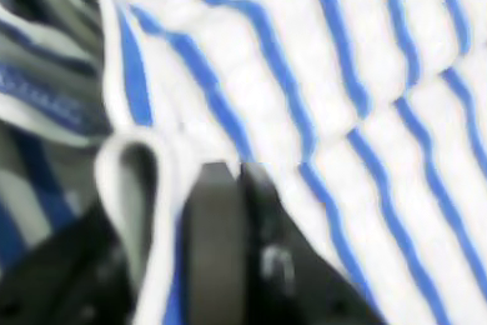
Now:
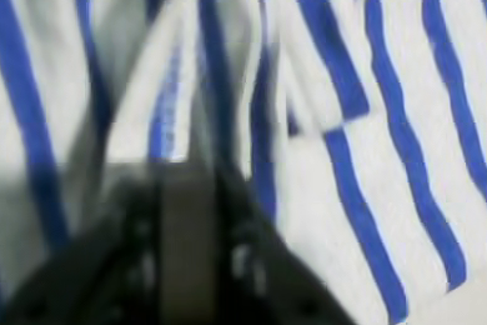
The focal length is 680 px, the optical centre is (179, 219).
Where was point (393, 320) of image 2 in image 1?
out of view
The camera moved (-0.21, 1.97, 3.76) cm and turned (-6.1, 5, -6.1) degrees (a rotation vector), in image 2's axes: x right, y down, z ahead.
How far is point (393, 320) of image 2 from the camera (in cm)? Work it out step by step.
Same point in image 1: out of view, so can't triangulate
Estimated depth ≈ 14.5 cm
